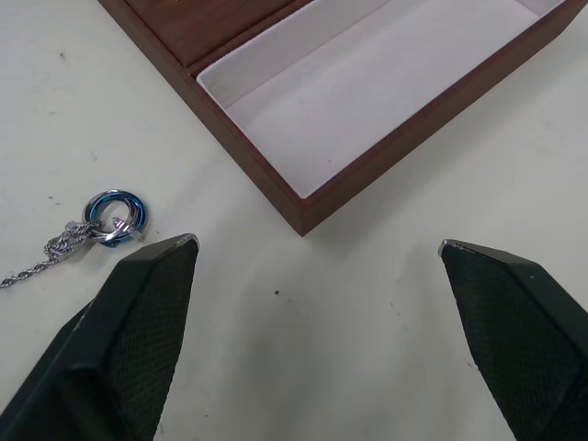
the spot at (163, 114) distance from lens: 0.152 metres
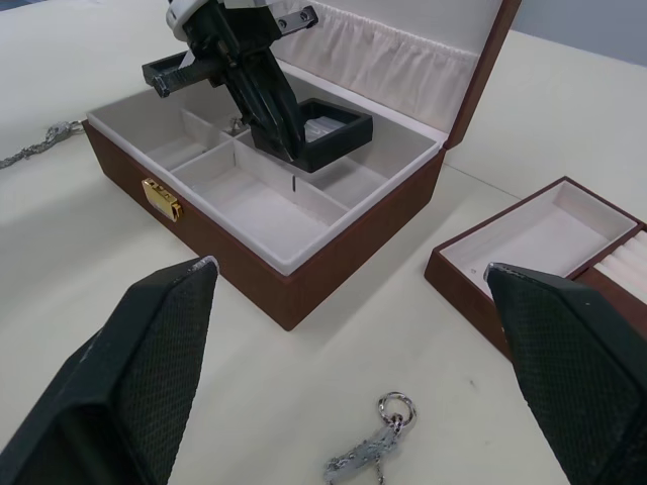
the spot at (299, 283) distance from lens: 0.221 metres
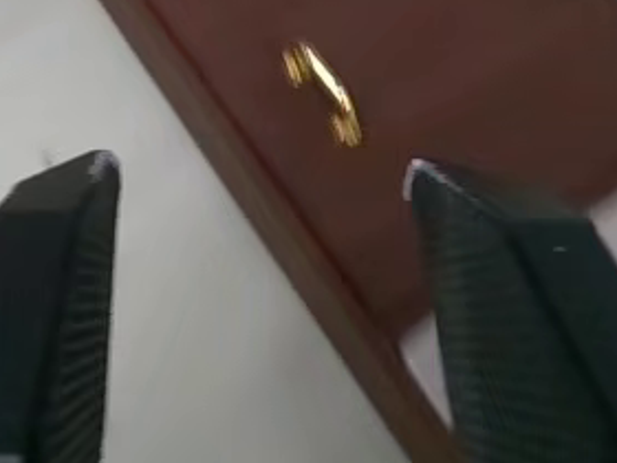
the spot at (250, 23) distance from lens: 0.165 metres
